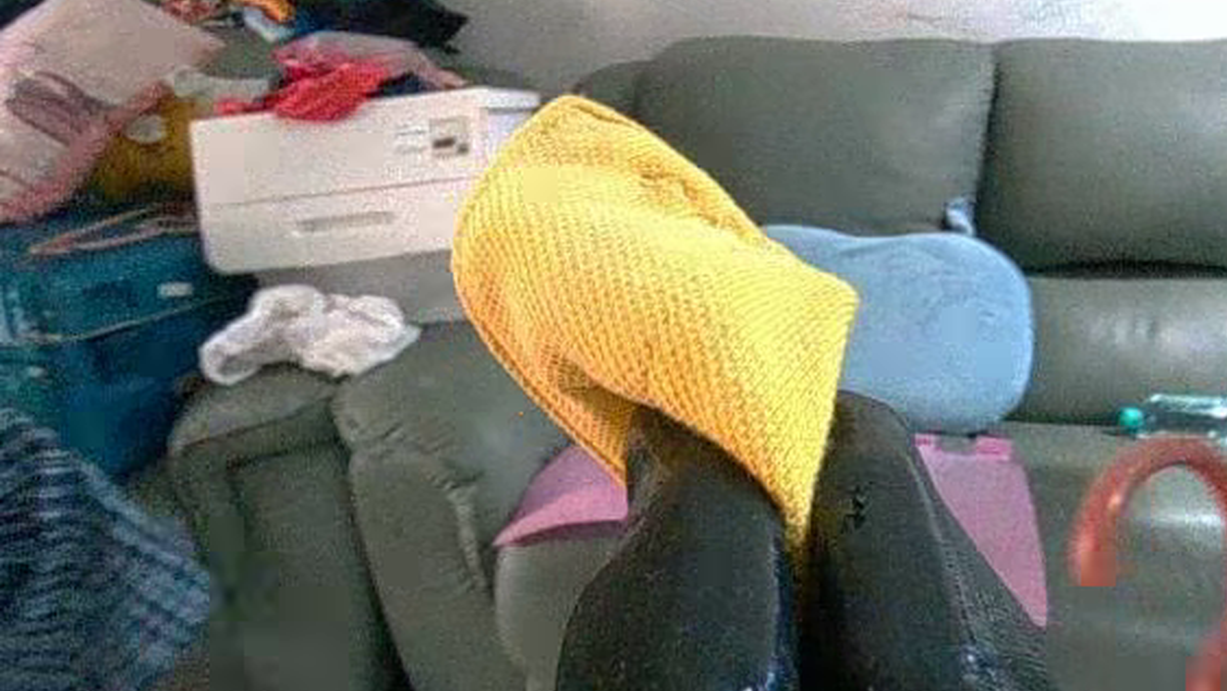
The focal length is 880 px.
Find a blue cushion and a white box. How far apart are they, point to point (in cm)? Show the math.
Blue cushion: at (942, 332), depth: about 117.5 cm
White box: at (341, 208), depth: about 104.2 cm
Gap in the image plane: about 76.4 cm
Depth gap = 117.5 - 104.2 = 13.3 cm
Total distance = sqrt(gap in the image plane^2 + depth gap^2) = sqrt(76.4^2 + 13.3^2) = 77.5 cm
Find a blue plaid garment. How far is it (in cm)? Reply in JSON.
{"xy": [103, 585], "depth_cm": 75.1}
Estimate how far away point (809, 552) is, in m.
0.07
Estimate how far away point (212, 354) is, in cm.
98.2
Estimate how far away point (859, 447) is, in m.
0.08
